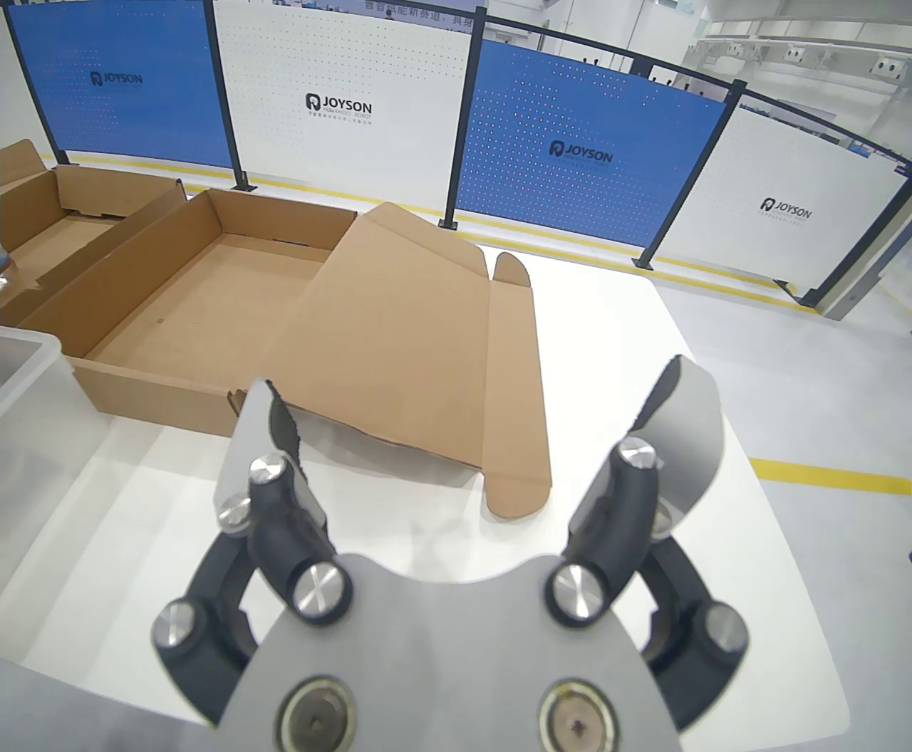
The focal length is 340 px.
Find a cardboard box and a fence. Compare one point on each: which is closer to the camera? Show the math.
Cardboard box: pixel (390, 335), depth ≈ 33.6 cm
Fence: pixel (644, 152), depth ≈ 200.3 cm
Compare the depths: 33.6 < 200.3
Closer to the camera: cardboard box
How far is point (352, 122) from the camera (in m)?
2.064
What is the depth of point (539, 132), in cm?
201.1
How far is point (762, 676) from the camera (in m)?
0.221
